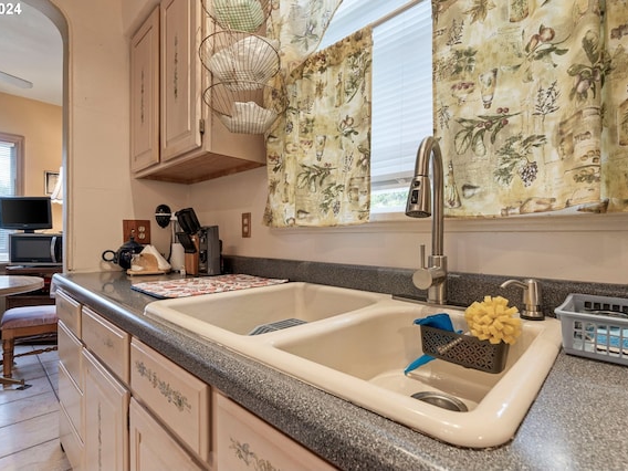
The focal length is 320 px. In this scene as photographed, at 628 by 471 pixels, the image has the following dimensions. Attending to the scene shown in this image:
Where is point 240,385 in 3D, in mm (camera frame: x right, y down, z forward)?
(-102, 209, 447)

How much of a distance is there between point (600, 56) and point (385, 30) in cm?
68

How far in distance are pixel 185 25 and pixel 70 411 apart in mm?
1655

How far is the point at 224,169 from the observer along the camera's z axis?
1.62 meters

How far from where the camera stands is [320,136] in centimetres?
115

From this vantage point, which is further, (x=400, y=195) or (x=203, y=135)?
(x=203, y=135)

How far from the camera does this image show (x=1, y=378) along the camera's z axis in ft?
7.36

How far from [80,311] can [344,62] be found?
1297 mm

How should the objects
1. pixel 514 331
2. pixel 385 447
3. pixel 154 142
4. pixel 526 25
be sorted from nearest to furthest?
pixel 385 447, pixel 514 331, pixel 526 25, pixel 154 142

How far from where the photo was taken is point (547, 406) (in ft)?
1.14

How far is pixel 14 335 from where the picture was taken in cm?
235

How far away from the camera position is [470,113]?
781 millimetres

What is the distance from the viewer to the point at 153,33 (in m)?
1.59

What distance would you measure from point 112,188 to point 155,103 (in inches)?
21.9

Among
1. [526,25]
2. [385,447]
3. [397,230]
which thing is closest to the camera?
[385,447]

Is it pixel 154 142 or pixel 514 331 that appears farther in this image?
pixel 154 142

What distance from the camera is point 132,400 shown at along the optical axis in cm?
82

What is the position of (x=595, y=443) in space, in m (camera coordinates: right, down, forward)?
(0.26, 0.19, 0.28)

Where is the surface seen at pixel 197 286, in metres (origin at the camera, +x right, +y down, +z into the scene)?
(-0.41, 0.18, 1.13)

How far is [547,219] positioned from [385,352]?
49 centimetres

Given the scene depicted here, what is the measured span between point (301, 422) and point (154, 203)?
6.15 feet

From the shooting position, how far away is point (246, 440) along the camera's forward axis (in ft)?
1.51
